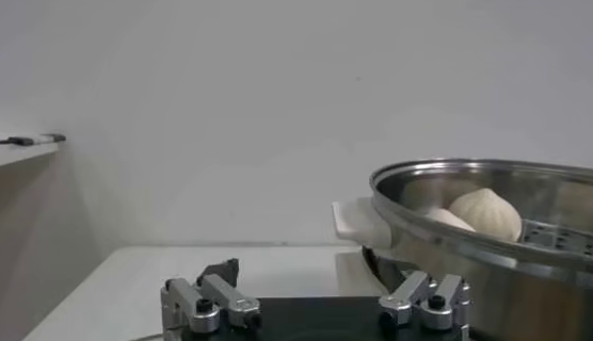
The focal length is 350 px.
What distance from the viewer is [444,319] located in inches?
5.92

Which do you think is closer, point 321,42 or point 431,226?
point 431,226

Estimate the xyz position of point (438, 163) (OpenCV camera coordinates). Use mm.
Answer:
(176, -8, 436)

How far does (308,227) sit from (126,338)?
37.1 centimetres

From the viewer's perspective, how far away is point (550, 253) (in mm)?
193

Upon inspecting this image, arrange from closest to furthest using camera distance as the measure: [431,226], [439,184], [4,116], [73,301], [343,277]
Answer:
[431,226] → [343,277] → [439,184] → [73,301] → [4,116]

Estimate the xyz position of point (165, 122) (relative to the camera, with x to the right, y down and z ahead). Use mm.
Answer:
(-242, -89, 647)

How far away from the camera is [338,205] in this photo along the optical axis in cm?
34.5

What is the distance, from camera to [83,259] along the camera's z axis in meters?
0.70

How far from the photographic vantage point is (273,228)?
27.38 inches

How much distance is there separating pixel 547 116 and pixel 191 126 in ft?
2.19

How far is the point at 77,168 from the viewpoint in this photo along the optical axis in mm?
661

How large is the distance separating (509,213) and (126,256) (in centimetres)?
62.4

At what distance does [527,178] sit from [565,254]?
266 mm

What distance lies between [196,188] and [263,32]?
0.31 metres

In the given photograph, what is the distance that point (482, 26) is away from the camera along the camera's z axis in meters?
0.62

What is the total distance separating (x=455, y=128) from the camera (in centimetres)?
66.1

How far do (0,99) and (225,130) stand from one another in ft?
1.36

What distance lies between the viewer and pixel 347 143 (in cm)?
66.2

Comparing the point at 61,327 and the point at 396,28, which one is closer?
the point at 61,327

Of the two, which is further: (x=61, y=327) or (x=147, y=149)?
(x=147, y=149)

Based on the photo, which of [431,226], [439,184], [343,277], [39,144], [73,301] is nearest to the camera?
[431,226]

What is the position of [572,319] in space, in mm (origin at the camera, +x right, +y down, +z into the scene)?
(156, 84, 196)
